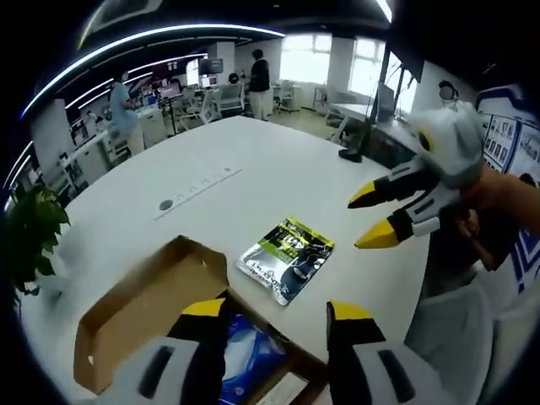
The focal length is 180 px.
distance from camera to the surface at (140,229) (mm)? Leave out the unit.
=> 341
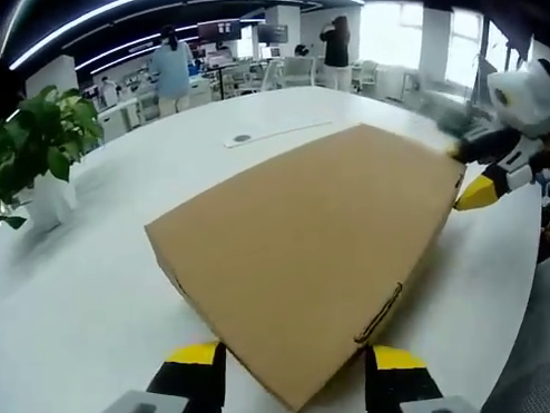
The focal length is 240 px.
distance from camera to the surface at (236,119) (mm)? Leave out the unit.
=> 672
